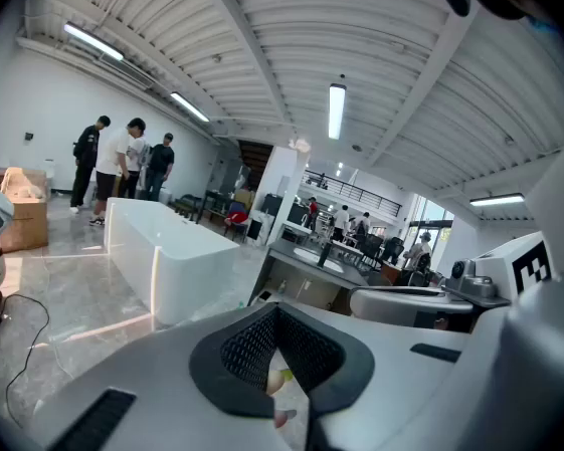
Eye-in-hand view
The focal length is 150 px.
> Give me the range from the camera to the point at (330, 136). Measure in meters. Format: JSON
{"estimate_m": 2.418}
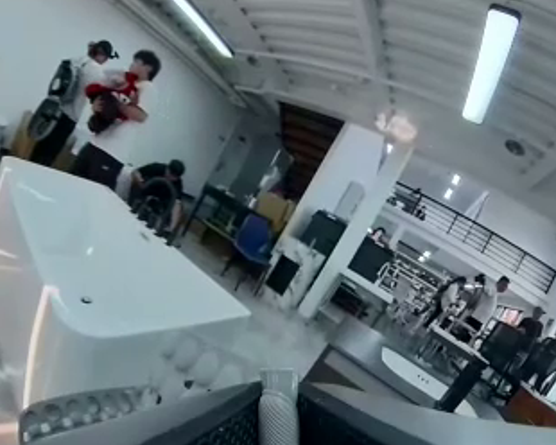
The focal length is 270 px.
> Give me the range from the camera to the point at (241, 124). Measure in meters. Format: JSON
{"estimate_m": 5.737}
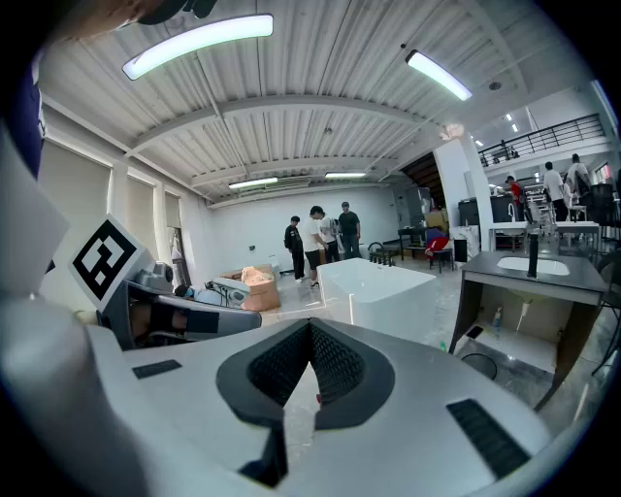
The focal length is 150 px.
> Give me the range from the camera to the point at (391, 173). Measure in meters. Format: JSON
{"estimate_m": 3.985}
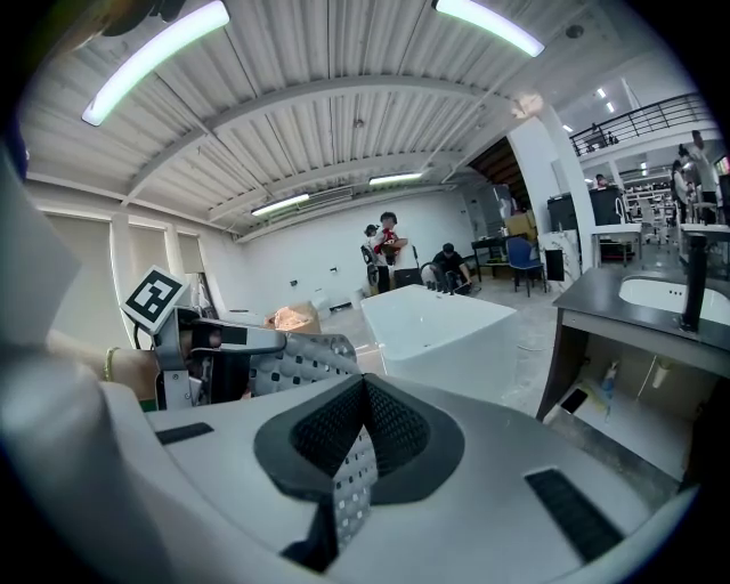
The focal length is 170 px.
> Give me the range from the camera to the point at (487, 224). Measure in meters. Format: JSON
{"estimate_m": 3.279}
